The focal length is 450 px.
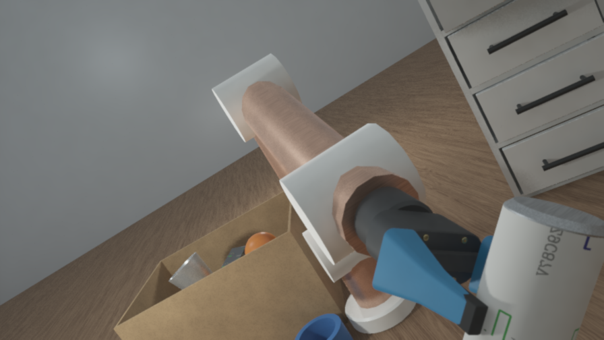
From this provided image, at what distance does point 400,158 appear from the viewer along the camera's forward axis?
0.43 metres

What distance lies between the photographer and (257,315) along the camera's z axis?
86.6 cm

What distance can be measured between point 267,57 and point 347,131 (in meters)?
1.77

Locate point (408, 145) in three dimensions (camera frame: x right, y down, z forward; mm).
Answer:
(396, -92, 1669)

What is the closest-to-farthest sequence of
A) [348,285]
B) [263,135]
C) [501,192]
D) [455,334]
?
[263,135]
[455,334]
[348,285]
[501,192]

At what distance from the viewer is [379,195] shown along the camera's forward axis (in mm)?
385

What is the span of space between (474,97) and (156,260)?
1737mm

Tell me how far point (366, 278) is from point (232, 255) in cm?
38.2

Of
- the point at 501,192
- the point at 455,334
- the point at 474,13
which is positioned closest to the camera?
the point at 455,334

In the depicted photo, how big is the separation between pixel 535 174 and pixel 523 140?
0.07m

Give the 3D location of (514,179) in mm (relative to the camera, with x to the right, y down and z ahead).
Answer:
(471, 20, 991)

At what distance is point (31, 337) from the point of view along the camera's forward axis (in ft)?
7.18

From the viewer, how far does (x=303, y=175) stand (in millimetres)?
444

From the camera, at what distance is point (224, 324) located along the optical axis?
2.856ft

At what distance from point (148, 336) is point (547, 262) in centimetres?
82.7

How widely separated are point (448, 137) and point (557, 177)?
636 millimetres

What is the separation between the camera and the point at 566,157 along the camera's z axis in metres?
0.83

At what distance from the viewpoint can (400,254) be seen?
0.948 feet

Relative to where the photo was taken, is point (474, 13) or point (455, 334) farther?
point (474, 13)

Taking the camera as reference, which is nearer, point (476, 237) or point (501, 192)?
point (476, 237)

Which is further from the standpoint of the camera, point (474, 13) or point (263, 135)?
point (474, 13)

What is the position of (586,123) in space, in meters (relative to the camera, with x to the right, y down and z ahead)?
(0.526, -0.085, 0.829)

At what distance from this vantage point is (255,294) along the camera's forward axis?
85.5cm
